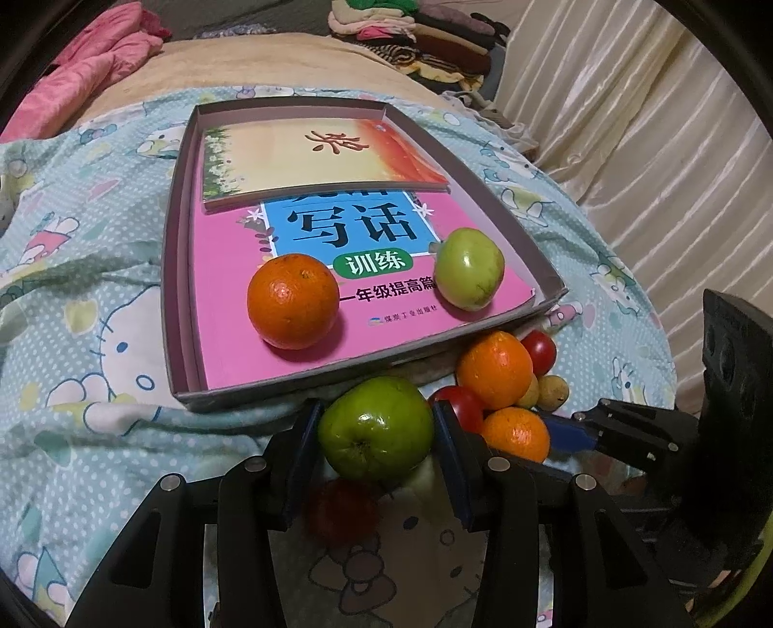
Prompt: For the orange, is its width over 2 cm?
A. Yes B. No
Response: A. Yes

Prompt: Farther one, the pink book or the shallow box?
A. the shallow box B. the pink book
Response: B. the pink book

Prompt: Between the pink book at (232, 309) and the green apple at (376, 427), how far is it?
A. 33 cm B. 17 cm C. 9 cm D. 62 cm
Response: C. 9 cm

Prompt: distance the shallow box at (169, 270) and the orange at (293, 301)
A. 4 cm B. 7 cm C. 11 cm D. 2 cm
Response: B. 7 cm

